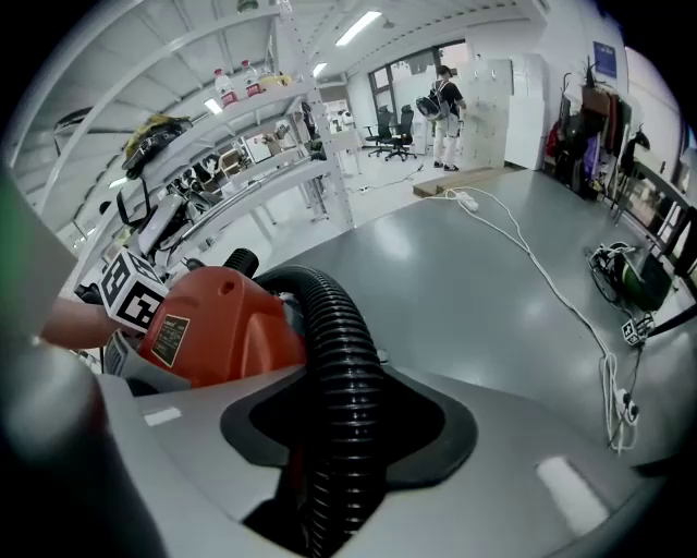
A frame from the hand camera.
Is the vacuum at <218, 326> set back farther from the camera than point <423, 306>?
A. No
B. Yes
A. No
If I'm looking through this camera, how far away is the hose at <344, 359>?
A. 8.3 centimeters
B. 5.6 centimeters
A. 8.3 centimeters
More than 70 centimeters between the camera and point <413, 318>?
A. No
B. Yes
A. No
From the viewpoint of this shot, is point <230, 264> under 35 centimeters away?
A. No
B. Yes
B. Yes
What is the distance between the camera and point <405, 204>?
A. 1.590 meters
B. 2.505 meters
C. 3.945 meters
A. 1.590 meters
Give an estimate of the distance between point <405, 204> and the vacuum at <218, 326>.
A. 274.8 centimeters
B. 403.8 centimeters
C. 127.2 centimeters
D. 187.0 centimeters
D. 187.0 centimeters
